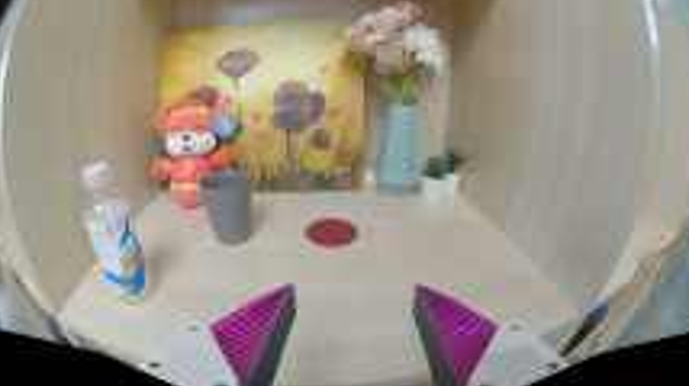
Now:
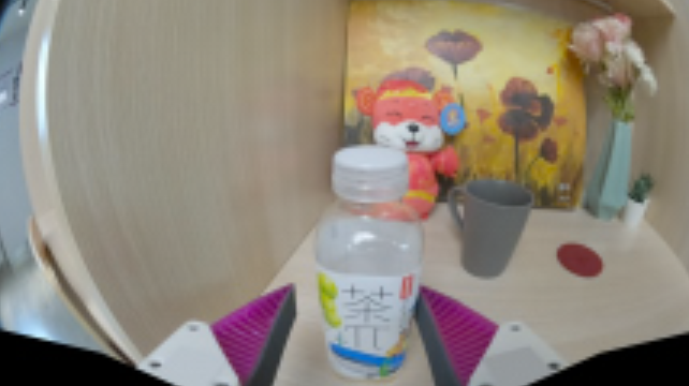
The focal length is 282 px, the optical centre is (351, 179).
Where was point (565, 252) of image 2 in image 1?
[317, 226]
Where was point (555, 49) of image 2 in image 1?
[333, 49]
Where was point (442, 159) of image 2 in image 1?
[217, 157]
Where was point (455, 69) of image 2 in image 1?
[236, 81]
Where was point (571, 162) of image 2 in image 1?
[347, 147]
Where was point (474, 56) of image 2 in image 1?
[252, 68]
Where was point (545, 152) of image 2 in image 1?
[317, 141]
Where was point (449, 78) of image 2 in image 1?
[230, 90]
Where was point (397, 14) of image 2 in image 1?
[198, 41]
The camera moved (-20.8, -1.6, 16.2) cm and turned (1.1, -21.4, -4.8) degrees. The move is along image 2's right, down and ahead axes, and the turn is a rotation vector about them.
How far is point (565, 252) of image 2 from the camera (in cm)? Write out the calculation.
Match in image 1: (317, 226)
Lens distortion: too large to triangulate
Depth by eye ≈ 32.6 cm
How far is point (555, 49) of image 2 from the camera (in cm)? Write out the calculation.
Match in image 1: (333, 49)
Lens distortion: too large to triangulate
Depth by eye ≈ 40.6 cm
